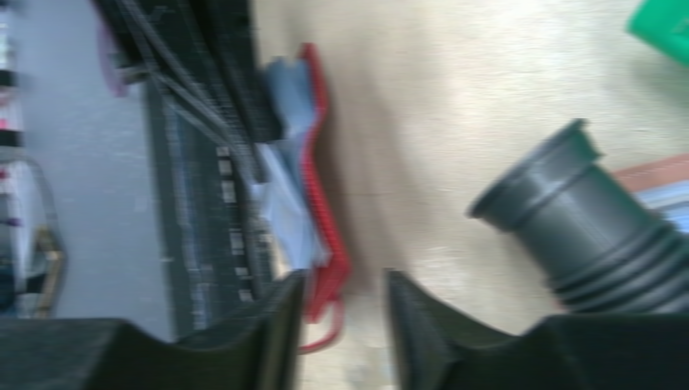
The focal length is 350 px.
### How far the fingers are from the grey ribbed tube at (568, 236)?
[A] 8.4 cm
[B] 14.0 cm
[A] 8.4 cm

